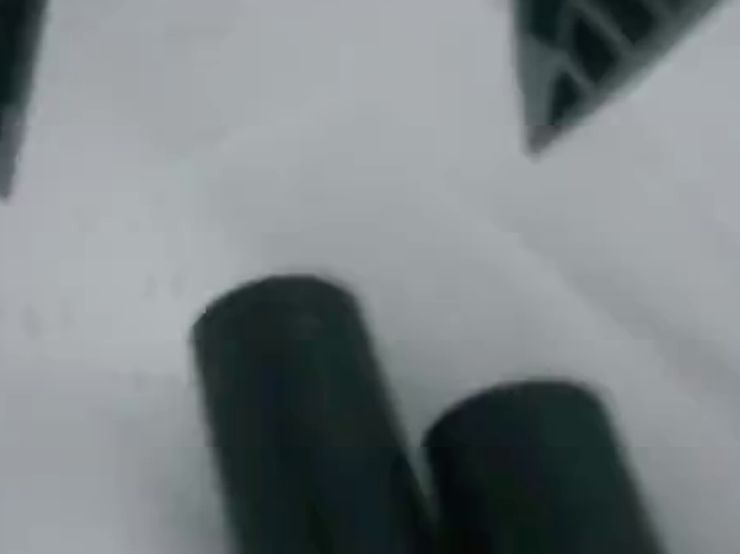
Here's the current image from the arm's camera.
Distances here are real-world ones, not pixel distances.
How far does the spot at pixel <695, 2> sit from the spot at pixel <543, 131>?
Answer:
About 24 millimeters
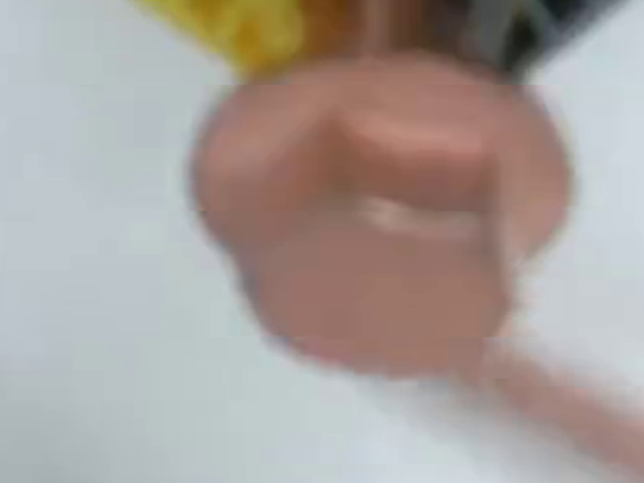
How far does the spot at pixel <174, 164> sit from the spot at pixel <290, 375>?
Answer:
About 71 millimeters
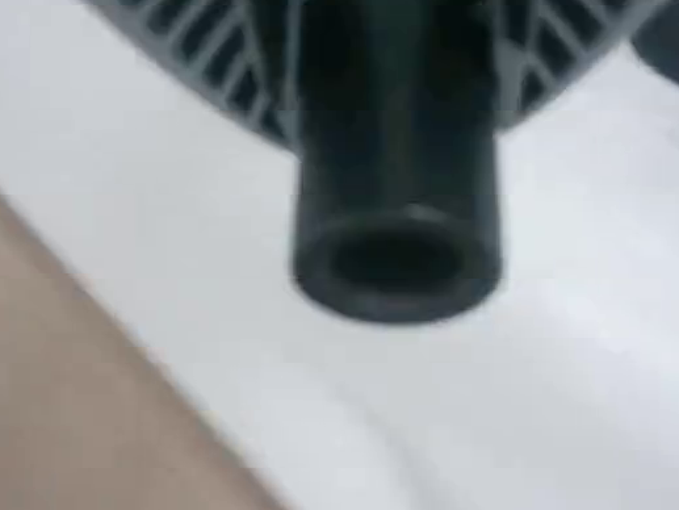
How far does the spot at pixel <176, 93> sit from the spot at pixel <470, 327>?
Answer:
About 169 millimeters
